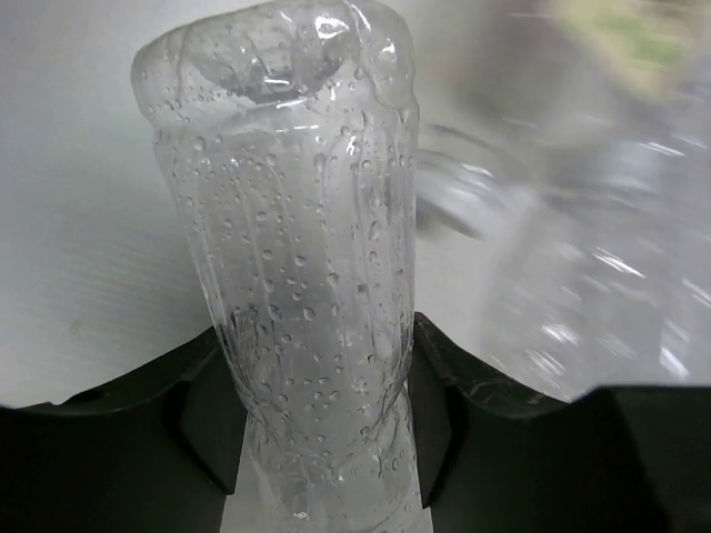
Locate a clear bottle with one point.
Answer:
(301,222)

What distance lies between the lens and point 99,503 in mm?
61

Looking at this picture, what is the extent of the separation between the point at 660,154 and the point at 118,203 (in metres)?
0.304

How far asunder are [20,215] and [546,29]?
0.268 metres

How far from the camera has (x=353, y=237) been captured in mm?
105

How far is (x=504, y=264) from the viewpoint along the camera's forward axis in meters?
0.251

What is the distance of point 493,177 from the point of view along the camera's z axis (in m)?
0.237

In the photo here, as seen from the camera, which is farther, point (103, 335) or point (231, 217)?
point (103, 335)

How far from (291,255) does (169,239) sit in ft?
0.399

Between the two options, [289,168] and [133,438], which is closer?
[133,438]

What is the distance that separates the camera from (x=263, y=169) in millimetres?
97

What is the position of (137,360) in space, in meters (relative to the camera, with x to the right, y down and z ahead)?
(-0.102, 0.044, 0.210)

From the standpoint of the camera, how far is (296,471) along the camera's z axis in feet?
0.410

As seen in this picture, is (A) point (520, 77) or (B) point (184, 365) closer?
(B) point (184, 365)

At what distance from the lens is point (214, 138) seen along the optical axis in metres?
0.098

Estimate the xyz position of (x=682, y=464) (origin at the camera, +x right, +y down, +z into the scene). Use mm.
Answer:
(23, 13, 30)

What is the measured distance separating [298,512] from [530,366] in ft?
0.628

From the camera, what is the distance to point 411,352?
12.7cm
